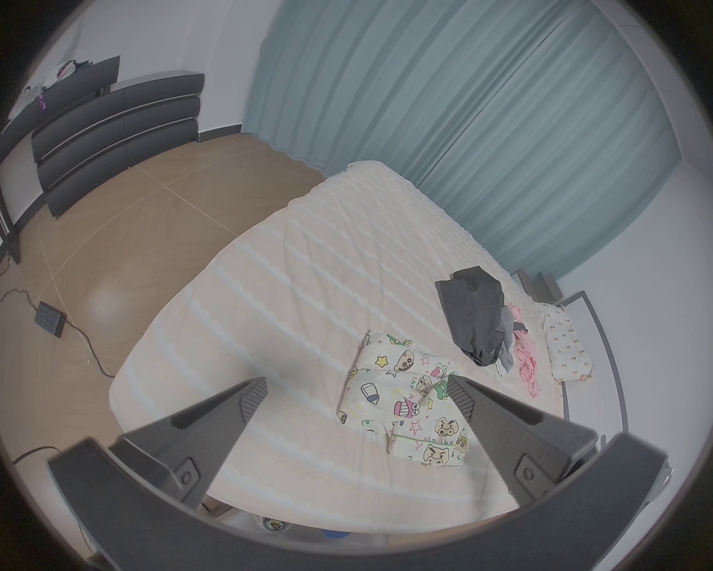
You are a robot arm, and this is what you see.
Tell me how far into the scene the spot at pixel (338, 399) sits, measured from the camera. Maybe 29.2 cm.
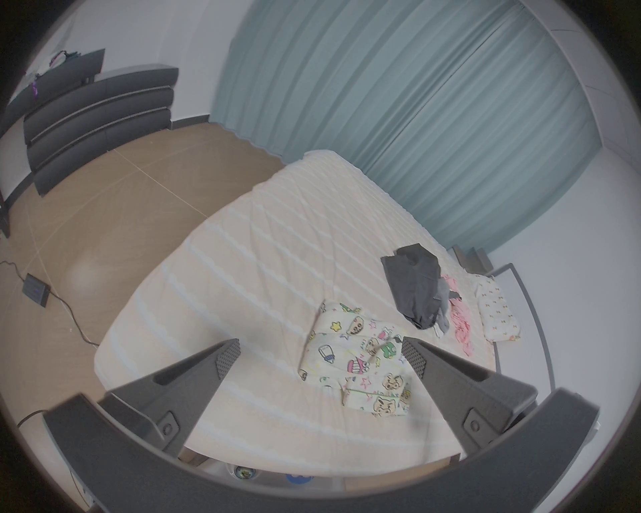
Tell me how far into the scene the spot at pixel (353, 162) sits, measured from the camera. Maybe 138.2 cm.
